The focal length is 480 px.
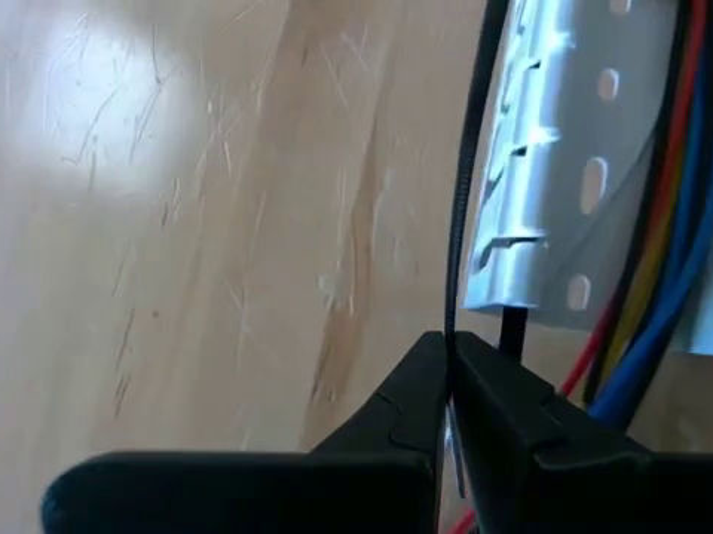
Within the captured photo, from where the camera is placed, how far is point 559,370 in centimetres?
11.1

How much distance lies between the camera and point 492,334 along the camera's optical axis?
12.1 cm

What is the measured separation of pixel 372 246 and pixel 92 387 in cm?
11.1

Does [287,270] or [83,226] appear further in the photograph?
[83,226]

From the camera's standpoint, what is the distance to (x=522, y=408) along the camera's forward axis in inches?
2.63

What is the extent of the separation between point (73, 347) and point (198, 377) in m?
0.058

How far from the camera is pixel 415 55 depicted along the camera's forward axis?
0.490 ft

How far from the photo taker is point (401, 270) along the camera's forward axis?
135 mm

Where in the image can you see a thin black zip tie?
(467, 178)

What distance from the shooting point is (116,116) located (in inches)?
7.89

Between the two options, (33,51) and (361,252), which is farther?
(33,51)

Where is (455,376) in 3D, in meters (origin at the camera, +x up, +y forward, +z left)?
(-0.020, 0.089, -0.019)

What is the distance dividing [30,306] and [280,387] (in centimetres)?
11.7

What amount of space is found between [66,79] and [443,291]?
0.196 m

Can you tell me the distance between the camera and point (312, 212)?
151mm

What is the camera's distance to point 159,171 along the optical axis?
0.601ft

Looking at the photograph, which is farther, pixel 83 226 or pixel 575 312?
pixel 83 226

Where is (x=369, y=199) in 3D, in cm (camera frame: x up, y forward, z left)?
(2.0, 14.4, -0.4)
